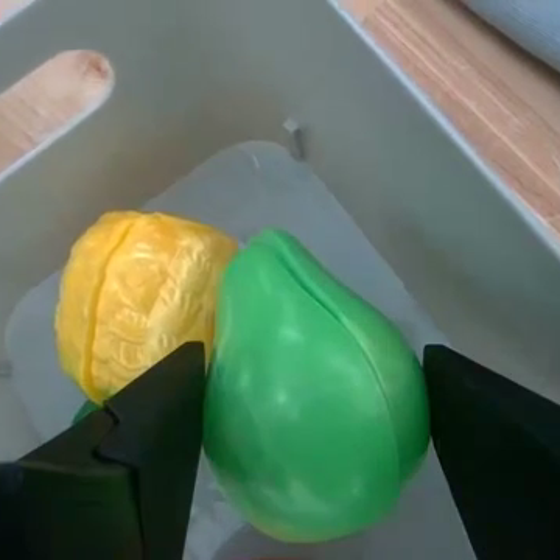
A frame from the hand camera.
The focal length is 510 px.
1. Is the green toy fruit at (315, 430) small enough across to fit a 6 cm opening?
Yes
